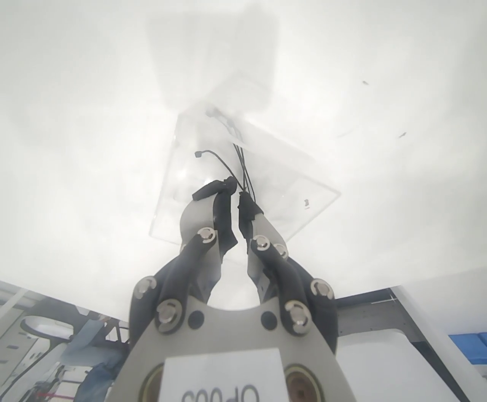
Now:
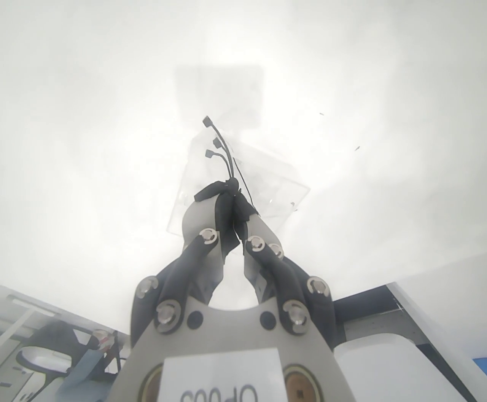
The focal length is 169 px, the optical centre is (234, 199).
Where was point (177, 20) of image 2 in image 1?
out of view
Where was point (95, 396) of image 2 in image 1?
[97, 360]
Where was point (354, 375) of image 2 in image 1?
[348, 369]
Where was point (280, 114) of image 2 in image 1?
[305, 83]
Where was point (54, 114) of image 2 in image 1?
out of view
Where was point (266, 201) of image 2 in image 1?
[274, 199]
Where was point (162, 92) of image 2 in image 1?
[135, 40]
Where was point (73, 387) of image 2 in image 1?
[77, 352]
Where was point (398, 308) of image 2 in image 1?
[391, 299]
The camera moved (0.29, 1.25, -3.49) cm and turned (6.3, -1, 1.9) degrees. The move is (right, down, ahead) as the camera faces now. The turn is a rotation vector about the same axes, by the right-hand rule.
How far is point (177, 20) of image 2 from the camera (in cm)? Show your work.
Match in image 1: out of view, so can't triangulate
Estimated depth ≈ 11.4 cm
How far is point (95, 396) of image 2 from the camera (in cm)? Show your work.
Match in image 1: (97, 360)
Lens distortion: small
Without the rotation = (97, 360) rotated by (-6.3, 1, -1.9) degrees = (92, 402)
Parallax in y = 402 - 396 = 6 px, too small to triangulate
Estimated depth ≈ 162.0 cm
